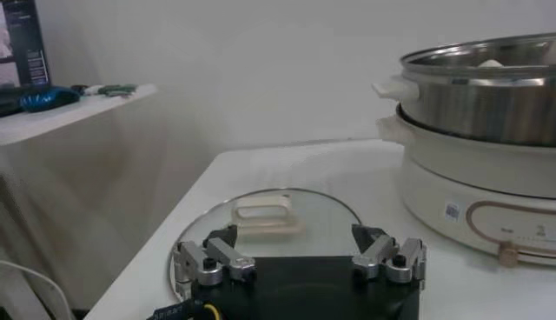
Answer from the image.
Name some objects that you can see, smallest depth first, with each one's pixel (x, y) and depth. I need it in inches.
1. stainless steel steamer pot: [500, 90]; 10.2 in
2. white electric cooker: [499, 199]; 11.8 in
3. white shelf: [16, 128]; 14.5 in
4. glass pot lid: [287, 222]; 15.6 in
5. blue computer mouse: [54, 96]; 18.7 in

